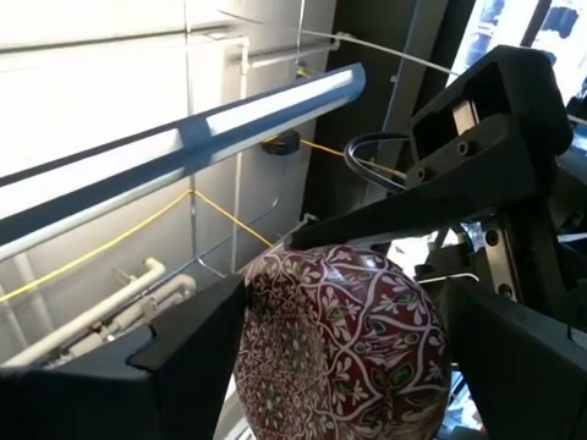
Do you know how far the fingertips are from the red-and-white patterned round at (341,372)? Distance is 0.026 m.
